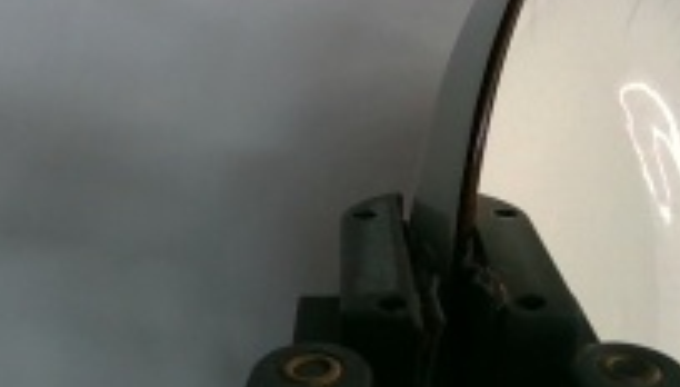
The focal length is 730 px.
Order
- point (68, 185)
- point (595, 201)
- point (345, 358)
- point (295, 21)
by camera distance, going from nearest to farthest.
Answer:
point (345, 358) → point (68, 185) → point (295, 21) → point (595, 201)

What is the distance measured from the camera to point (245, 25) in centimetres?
16.4

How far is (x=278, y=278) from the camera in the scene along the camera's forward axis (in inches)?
6.21

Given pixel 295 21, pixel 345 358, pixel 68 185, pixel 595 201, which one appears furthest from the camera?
pixel 595 201

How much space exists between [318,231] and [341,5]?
57 mm

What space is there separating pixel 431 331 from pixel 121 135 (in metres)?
0.084

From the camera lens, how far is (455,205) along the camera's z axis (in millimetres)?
94

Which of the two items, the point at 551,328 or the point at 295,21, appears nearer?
the point at 551,328

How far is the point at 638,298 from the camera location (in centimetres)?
19.8

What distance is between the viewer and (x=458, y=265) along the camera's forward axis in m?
0.090

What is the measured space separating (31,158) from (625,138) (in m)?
0.149

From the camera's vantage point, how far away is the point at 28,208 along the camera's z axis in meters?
0.131

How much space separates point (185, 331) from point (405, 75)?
0.289ft

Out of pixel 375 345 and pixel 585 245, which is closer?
pixel 375 345

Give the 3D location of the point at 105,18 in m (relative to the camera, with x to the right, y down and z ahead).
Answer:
(-0.046, -0.034, 0.145)

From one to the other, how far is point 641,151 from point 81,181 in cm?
14.7

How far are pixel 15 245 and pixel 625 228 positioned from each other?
6.02 inches

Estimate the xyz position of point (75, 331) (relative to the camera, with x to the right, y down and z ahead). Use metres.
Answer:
(-0.048, 0.025, 0.132)

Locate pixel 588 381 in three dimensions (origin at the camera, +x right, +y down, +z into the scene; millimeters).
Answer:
(24, 18, 68)

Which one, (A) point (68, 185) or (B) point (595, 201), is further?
(B) point (595, 201)

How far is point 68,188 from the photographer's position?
0.445ft

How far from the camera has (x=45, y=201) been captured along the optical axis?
133 millimetres

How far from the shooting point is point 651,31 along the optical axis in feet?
0.615
